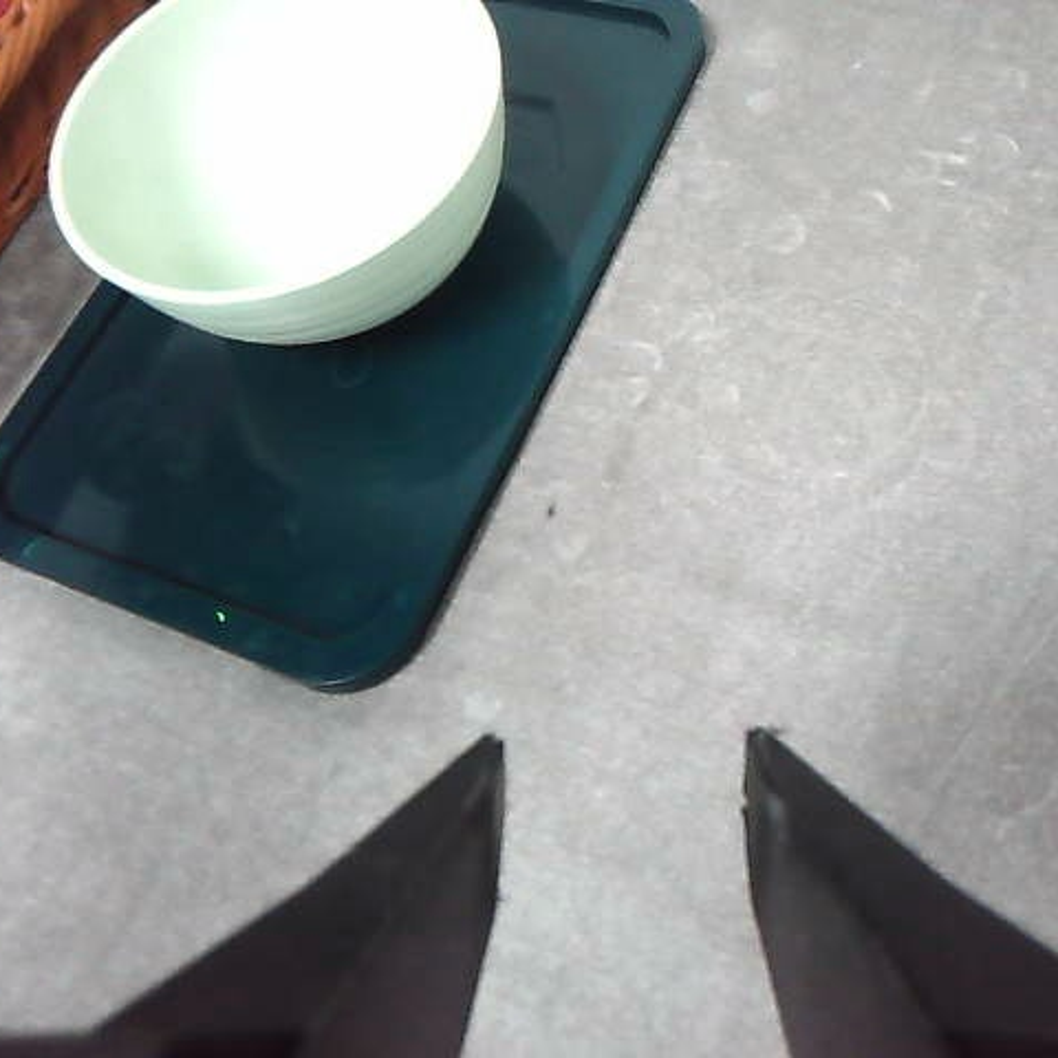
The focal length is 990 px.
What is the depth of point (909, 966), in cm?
7.4
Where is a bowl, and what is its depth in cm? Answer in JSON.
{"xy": [276, 166], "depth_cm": 33.2}
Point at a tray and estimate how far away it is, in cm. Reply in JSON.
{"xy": [281, 505], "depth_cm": 29.9}
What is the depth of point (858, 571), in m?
0.270
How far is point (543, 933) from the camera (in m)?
0.245
